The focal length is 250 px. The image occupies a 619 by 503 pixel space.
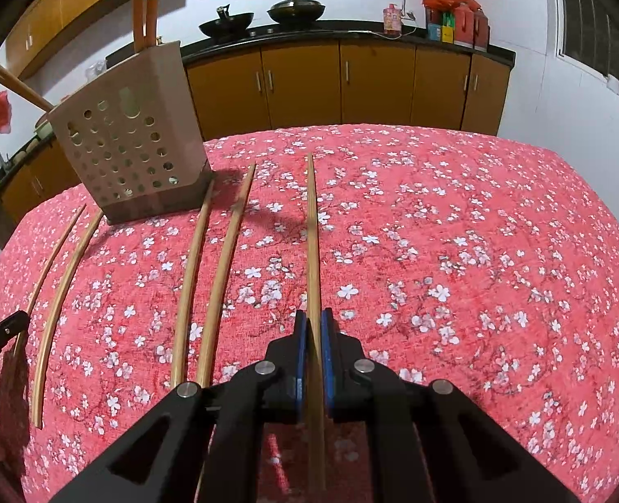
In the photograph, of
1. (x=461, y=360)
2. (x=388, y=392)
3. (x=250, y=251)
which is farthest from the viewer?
(x=250, y=251)

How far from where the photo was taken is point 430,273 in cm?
14.7

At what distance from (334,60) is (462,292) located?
51.09 inches

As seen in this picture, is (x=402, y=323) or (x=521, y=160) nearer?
(x=402, y=323)

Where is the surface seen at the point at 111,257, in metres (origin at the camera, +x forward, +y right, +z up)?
(0.179, -0.181, -0.004)

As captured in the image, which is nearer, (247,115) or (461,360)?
(461,360)

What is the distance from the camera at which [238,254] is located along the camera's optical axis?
0.169 metres

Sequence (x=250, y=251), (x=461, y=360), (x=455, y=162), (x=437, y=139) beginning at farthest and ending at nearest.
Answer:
(x=437, y=139)
(x=455, y=162)
(x=250, y=251)
(x=461, y=360)

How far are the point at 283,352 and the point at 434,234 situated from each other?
0.453ft

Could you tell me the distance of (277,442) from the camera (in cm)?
9.2

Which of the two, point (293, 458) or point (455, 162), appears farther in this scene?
point (455, 162)

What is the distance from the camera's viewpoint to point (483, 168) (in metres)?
0.234

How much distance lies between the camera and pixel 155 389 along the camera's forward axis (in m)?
0.107

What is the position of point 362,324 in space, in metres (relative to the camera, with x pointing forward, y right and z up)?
(0.129, 0.028, -0.039)

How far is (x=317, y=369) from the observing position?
0.112m

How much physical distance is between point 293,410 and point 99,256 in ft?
0.765

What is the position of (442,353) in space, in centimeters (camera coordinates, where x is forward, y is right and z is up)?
(11.2, 7.0, -5.4)

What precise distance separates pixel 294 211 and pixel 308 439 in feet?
0.511

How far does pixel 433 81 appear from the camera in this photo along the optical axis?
3.498ft

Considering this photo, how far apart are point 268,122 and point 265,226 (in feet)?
4.087

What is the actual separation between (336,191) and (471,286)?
12.9cm

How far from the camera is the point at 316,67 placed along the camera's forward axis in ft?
3.323

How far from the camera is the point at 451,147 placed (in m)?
0.267
